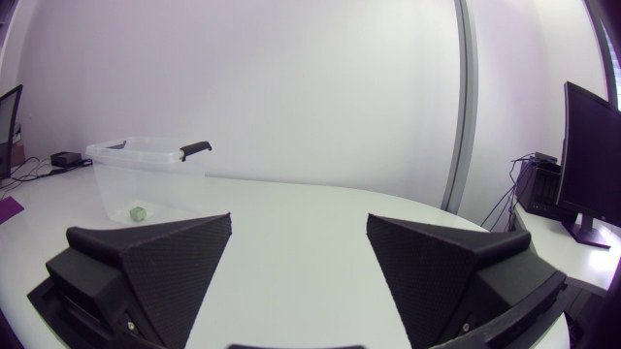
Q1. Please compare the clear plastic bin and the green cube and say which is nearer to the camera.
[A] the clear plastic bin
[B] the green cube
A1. [A]

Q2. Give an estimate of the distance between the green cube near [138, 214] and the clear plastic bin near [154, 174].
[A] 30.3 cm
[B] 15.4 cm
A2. [B]

